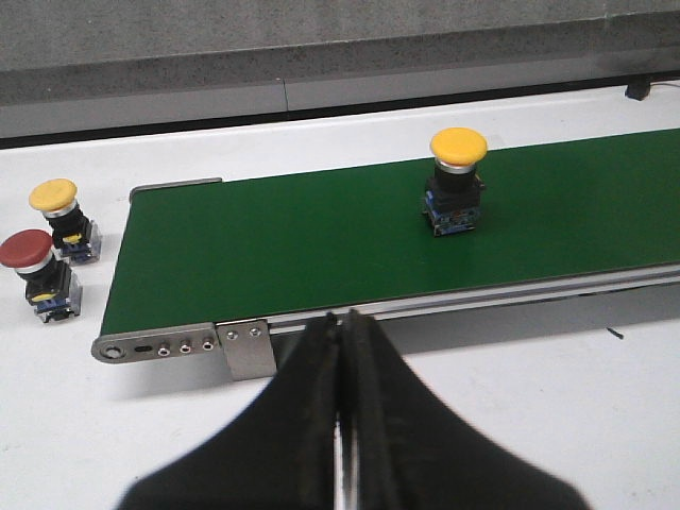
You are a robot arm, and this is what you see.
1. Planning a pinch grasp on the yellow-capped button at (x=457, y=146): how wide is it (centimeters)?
Around 3.7 cm
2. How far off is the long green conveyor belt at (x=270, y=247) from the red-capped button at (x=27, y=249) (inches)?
Around 7.1 in
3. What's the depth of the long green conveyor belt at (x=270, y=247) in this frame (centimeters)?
Around 39.3 cm
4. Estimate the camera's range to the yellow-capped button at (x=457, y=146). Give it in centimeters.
Around 35.1 cm
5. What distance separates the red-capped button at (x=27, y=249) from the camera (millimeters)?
Around 392 mm
